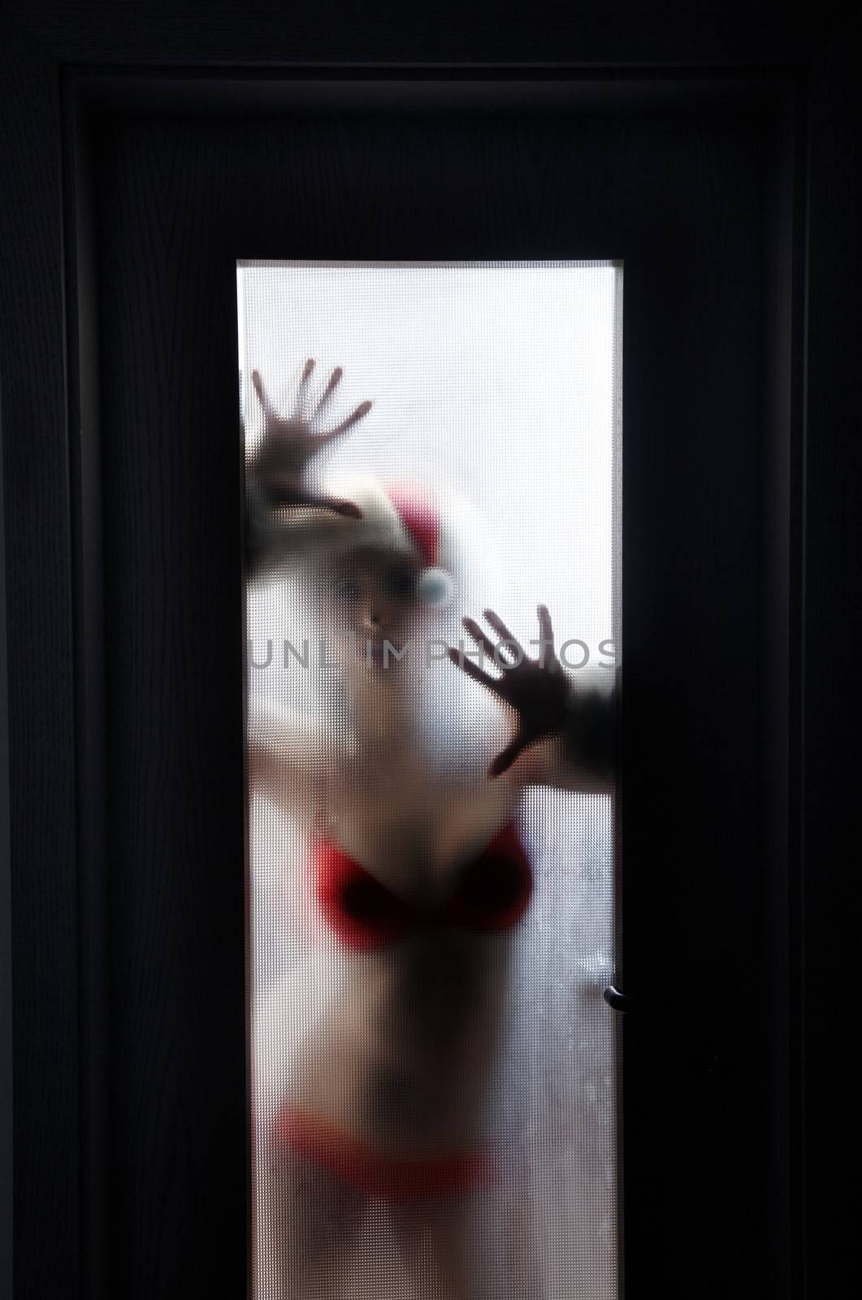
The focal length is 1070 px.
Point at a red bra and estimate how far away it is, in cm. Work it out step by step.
Location: (398, 918)
Edges: (320, 905), (530, 884)
Size in pixels = √((530 − 320)² + (905 − 884)²) = 211 px
Actual size ≈ 30.7 cm
Depth = focal length × actual size ÷ size in pixels = 1070 × 30.7 ÷ 211 = 155.7 cm
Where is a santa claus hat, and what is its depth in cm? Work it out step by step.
Location: (402, 528)
Edges: (351, 474), (452, 591)
Size in pixels = √((452 − 351)² + (591 − 474)²) = 155 px
Actual size ≈ 22.4 cm
Depth = focal length × actual size ÷ size in pixels = 1070 × 22.4 ÷ 155 = 154.6 cm
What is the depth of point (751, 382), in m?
1.564
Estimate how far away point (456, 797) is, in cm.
155.2
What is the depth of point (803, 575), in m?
1.489
